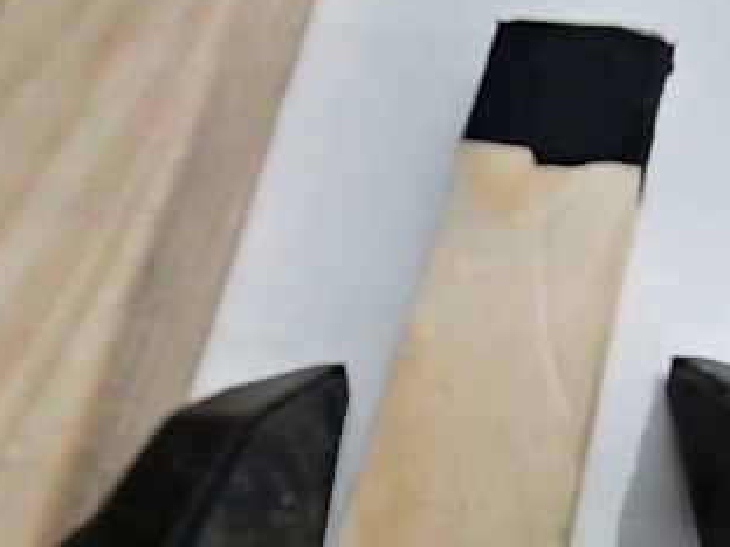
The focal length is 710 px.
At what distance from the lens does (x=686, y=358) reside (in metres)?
0.087

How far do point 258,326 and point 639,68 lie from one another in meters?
0.069

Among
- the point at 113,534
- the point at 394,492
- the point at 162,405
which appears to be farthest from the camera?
the point at 162,405

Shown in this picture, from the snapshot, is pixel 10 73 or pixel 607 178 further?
pixel 10 73

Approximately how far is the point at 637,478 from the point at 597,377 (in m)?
0.017

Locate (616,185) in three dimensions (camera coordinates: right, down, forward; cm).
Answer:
(3.4, -1.2, 9.5)

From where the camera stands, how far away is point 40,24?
0.125m

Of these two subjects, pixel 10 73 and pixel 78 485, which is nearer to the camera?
pixel 78 485

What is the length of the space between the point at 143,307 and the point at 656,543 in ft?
0.246

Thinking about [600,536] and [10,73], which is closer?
[600,536]

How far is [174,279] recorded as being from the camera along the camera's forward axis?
108mm

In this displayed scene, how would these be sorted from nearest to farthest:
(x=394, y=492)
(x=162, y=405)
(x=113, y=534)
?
1. (x=113, y=534)
2. (x=394, y=492)
3. (x=162, y=405)

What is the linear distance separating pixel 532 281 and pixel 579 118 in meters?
0.026

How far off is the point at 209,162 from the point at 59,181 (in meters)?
0.020

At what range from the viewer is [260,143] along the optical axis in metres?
0.127

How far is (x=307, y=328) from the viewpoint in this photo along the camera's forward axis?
11.3 cm

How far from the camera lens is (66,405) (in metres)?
0.094

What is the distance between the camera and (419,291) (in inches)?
3.76

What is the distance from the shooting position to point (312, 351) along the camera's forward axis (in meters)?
0.111

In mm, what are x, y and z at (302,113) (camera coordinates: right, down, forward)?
(-10, -27, 131)

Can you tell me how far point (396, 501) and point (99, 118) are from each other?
0.071 m

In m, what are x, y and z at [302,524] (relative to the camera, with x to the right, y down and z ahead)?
(-0.007, 0.030, 0.084)

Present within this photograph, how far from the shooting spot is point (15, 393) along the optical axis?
0.316 feet
